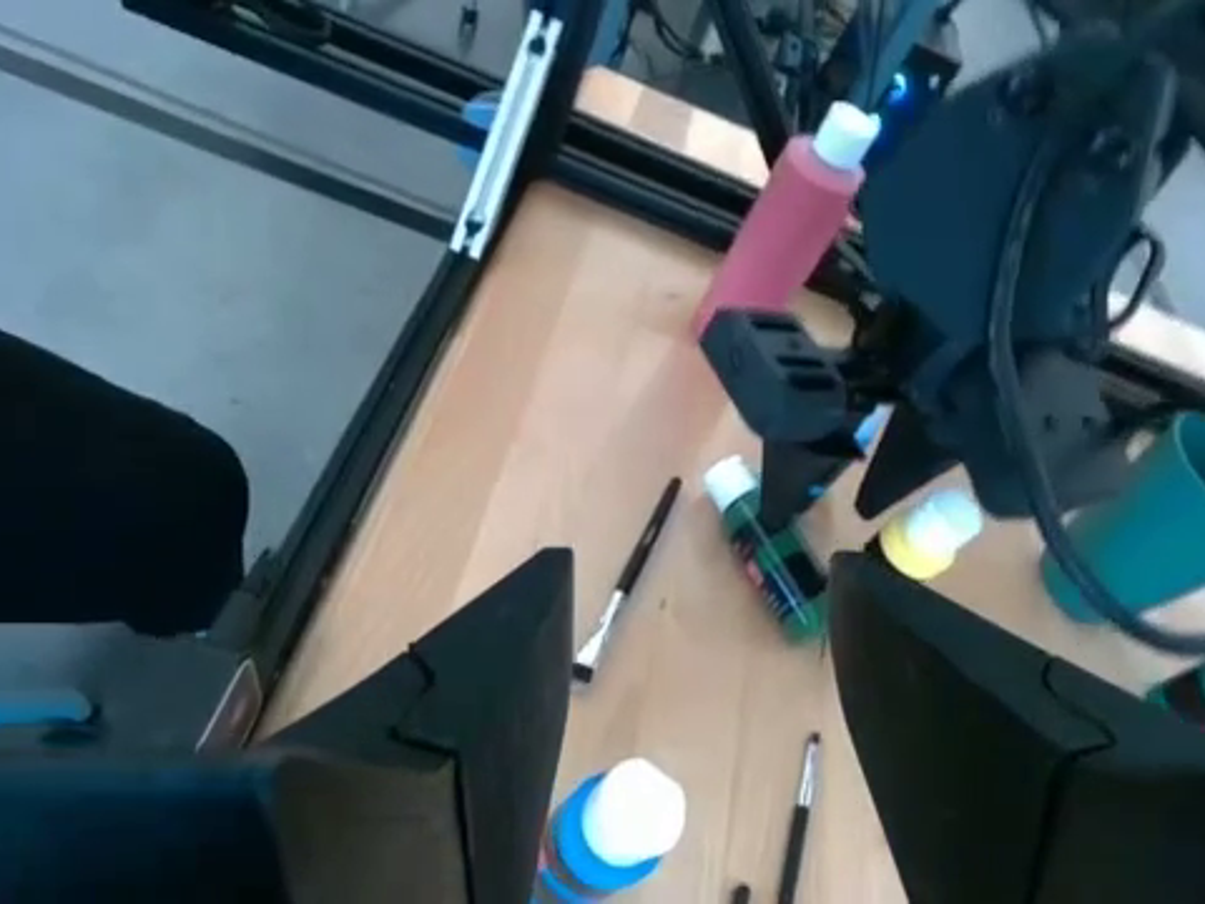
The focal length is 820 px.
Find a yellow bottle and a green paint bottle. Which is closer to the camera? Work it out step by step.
Yellow bottle: pixel (920, 541), depth ≈ 36.9 cm
Green paint bottle: pixel (774, 553), depth ≈ 40.6 cm
Comparison: 36.9 < 40.6
Closer to the camera: yellow bottle
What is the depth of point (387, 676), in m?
0.070
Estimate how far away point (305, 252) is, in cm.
159.1
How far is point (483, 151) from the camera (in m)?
0.502
